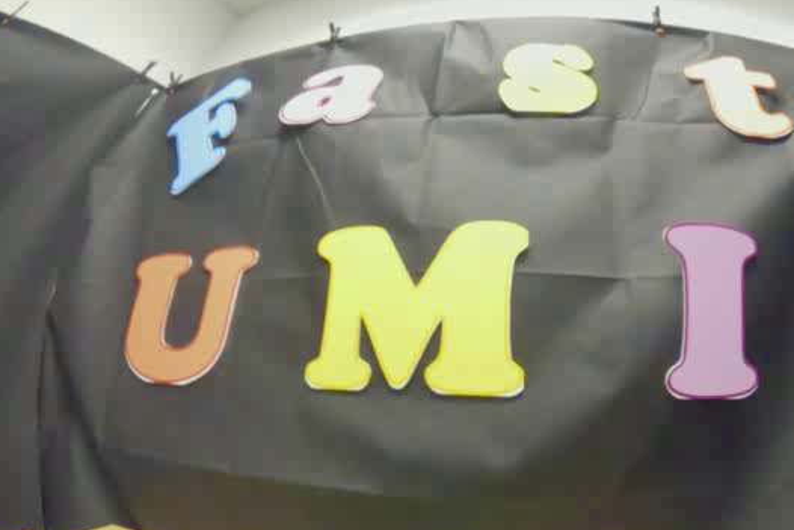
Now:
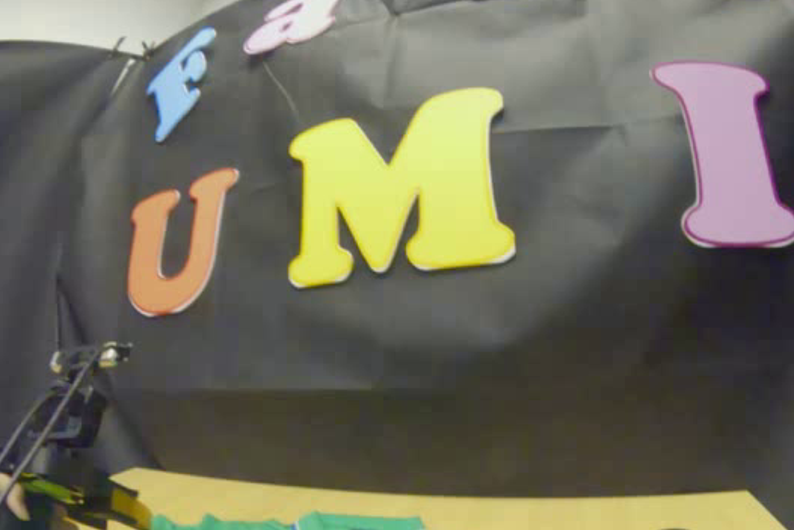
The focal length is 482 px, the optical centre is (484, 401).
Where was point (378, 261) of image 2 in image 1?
[396, 379]
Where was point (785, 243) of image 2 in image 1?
[744, 396]
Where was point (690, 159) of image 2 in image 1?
[681, 319]
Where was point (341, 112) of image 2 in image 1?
[374, 218]
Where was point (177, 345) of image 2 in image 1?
[176, 417]
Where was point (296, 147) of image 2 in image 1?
[324, 245]
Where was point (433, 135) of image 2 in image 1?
[462, 265]
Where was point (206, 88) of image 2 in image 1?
[232, 148]
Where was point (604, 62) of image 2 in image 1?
[621, 207]
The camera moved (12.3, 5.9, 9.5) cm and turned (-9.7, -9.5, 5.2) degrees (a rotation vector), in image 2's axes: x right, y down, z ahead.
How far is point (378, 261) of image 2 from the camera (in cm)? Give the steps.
Match in image 1: (396, 379)
Lens distortion: too large to triangulate
Estimated depth ≈ 62.4 cm
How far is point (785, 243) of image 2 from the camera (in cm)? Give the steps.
Match in image 1: (744, 396)
Lens distortion: too large to triangulate
Estimated depth ≈ 46.1 cm
